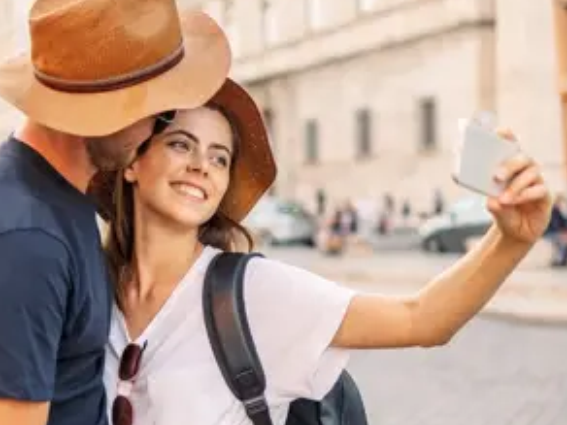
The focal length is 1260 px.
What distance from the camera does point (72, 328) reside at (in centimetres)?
179

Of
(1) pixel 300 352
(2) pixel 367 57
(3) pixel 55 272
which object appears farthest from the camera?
(2) pixel 367 57

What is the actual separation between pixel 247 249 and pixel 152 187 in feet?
0.94

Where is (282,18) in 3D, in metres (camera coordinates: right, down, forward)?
(-0.04, -6.91, 44.81)

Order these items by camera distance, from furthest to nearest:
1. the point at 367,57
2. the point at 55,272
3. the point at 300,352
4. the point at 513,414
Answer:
the point at 367,57 > the point at 513,414 > the point at 300,352 > the point at 55,272

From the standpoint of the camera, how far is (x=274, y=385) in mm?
2051

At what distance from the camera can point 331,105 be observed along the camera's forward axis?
4124 cm

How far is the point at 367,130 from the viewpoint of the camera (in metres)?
39.1

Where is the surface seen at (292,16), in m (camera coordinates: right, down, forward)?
(0.30, -6.87, 44.13)

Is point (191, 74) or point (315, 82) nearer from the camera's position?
point (191, 74)

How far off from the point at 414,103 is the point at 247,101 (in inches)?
1363

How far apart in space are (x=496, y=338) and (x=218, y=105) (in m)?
10.8

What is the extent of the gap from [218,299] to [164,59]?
392 mm

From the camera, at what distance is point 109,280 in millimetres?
2084

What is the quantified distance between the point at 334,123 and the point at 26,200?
39.3 m

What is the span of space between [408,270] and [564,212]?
2908 mm

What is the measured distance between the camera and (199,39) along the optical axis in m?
2.04

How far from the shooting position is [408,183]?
37092mm

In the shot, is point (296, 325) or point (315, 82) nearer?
point (296, 325)

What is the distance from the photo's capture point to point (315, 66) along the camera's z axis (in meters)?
42.3

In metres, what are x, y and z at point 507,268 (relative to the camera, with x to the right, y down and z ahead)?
(0.39, 0.10, 2.20)

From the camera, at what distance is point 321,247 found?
97.0 ft

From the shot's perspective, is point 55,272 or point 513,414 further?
point 513,414
